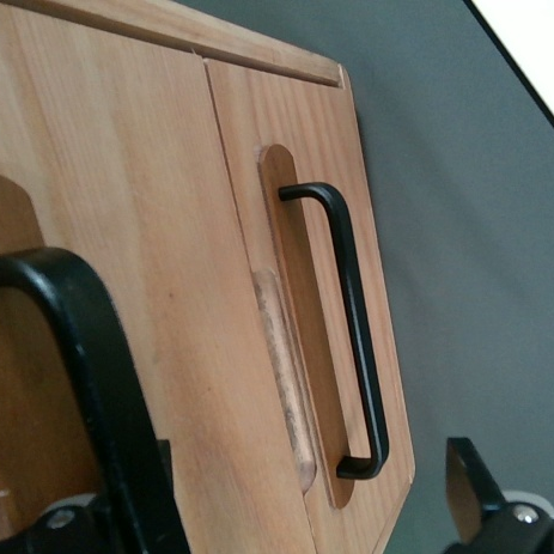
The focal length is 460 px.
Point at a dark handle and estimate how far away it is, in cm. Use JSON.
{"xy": [54, 275], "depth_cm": 10.0}
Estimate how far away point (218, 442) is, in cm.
18.7
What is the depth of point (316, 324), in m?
0.260
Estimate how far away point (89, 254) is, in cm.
14.0
